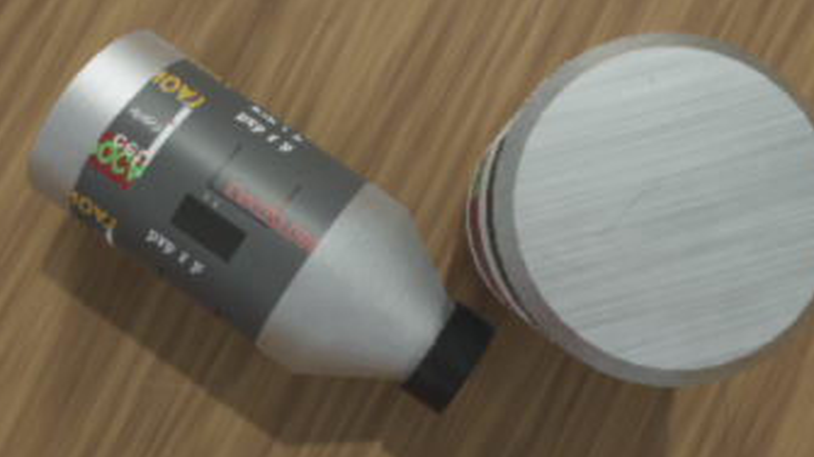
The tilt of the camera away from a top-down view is 1°.
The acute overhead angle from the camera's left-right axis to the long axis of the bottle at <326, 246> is 35°.
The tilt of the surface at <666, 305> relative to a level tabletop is 0°.
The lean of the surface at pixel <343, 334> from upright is 53°.
